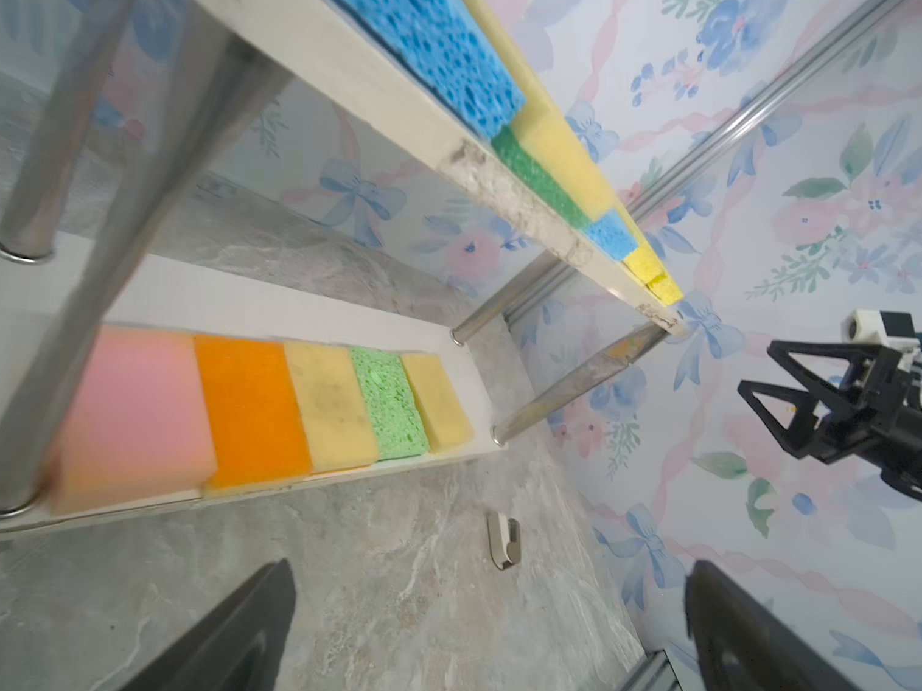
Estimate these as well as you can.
### Give the vertical distance between the gripper's pointing direction and the blue sponge @ 410,8 in the hand-mounted camera view. A rough figure will do.
4 inches up.

### would 2 inches of forward travel leave the gripper short of the pink sponge @ 134,447
Yes.

### Report the distance the blue sponge @ 410,8 lies ahead of the fingertips along the gripper's heading. A rough figure will do.
2 inches.

### lateral delta fingertips to the pink sponge @ 134,447
A rough figure will do.
8 inches left.

